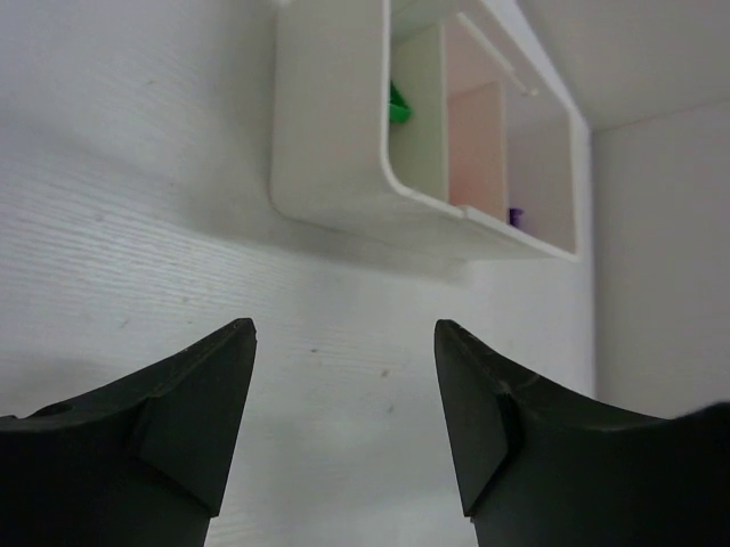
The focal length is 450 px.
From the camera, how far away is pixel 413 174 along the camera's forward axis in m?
0.28

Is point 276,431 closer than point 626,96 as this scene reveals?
Yes

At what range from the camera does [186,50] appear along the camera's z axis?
21.8 centimetres

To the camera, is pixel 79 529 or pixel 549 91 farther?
pixel 549 91

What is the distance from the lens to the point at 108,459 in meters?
0.07

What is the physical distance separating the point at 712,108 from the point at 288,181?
84.9 centimetres

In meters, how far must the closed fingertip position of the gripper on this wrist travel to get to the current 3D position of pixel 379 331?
0.17

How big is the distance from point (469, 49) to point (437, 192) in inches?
4.52

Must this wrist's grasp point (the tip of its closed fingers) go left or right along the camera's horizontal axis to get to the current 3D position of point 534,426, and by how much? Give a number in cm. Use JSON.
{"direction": "right", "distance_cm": 3.1}

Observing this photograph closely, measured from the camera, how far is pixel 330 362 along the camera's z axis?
0.28 metres

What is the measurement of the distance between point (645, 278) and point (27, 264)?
0.85 m

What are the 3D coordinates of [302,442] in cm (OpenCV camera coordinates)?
(-3.7, 9.4, 25.6)

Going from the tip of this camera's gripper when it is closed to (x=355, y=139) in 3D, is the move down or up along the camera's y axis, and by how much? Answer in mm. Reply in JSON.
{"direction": "up", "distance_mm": 77}

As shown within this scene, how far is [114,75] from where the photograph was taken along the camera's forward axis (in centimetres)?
19.1

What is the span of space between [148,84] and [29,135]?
0.187ft

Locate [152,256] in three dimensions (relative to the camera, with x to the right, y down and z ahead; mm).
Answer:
(-96, -10, 198)

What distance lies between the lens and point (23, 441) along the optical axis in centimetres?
4.8

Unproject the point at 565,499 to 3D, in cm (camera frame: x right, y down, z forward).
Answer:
(2.7, 3.0, 6.1)

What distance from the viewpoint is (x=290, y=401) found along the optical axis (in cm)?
25.1

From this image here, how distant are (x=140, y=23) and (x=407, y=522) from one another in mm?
346

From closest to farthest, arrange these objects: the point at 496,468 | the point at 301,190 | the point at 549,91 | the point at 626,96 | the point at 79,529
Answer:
the point at 79,529 < the point at 496,468 < the point at 301,190 < the point at 549,91 < the point at 626,96

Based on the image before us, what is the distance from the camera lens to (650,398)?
71.6 cm

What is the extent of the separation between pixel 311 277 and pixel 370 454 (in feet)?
0.42

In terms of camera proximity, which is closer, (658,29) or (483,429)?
(483,429)

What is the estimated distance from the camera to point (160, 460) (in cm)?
8.1

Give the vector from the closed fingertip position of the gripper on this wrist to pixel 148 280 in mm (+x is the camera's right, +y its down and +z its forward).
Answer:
(-91, -16, 47)

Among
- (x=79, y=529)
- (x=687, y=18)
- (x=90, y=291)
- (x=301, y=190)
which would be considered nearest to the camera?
(x=79, y=529)
